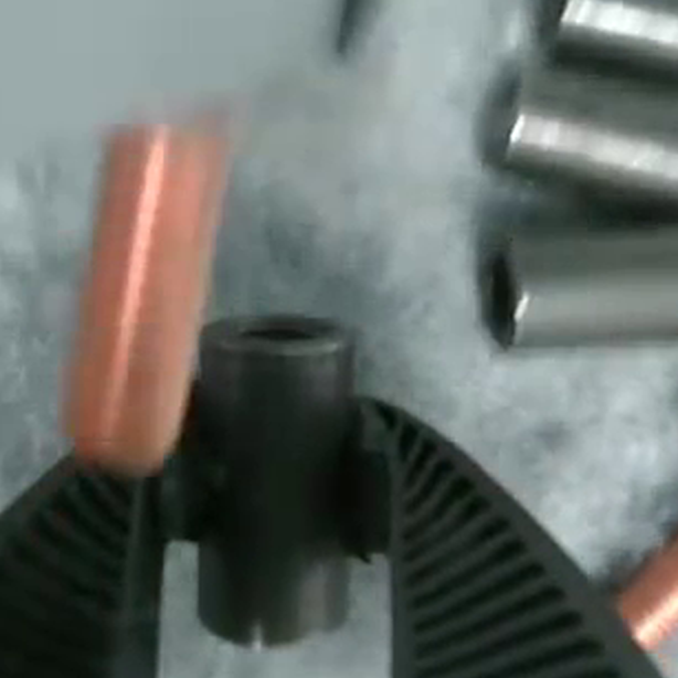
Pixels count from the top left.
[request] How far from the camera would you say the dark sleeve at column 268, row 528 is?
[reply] In this image, the depth of the dark sleeve at column 268, row 528 is roughly 4.4 inches.
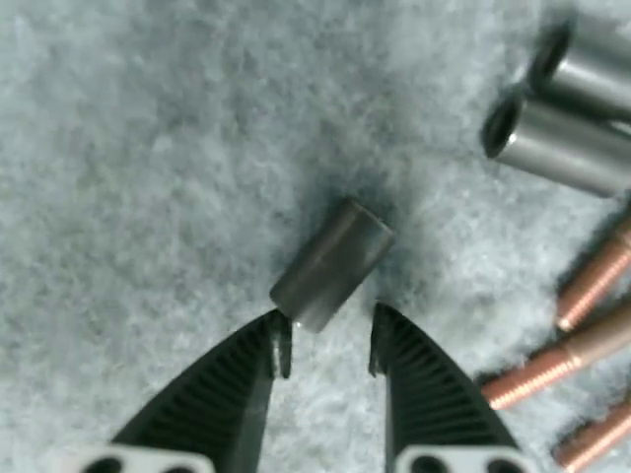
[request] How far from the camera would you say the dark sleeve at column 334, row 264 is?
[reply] In this image, the depth of the dark sleeve at column 334, row 264 is roughly 4.5 inches.
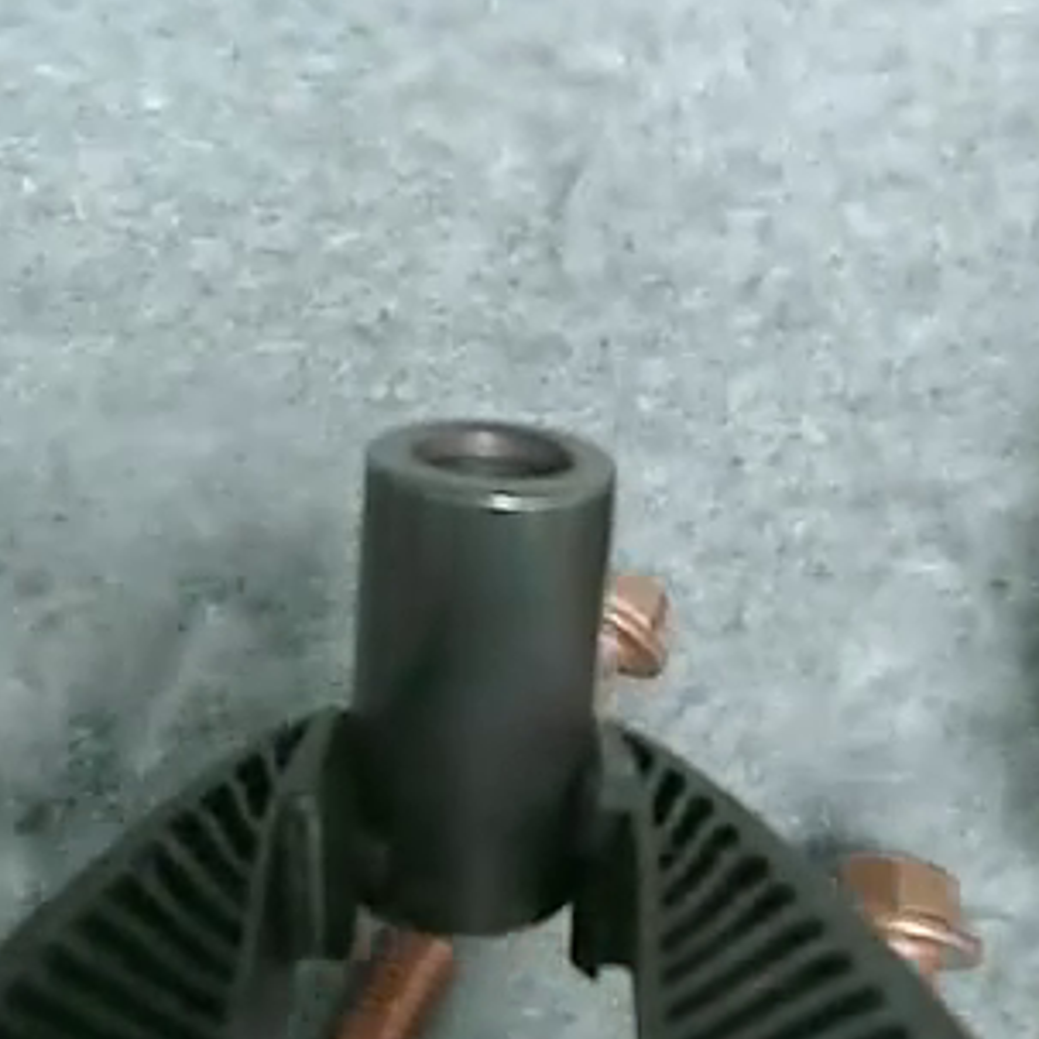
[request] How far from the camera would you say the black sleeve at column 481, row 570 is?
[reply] In this image, the depth of the black sleeve at column 481, row 570 is roughly 4.5 inches.
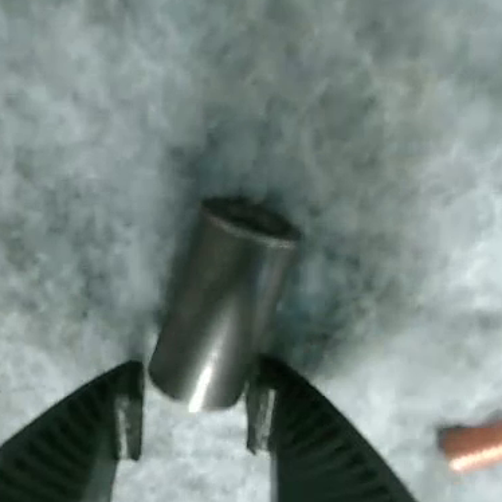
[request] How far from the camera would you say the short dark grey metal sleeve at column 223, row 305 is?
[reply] In this image, the depth of the short dark grey metal sleeve at column 223, row 305 is roughly 4.0 inches.
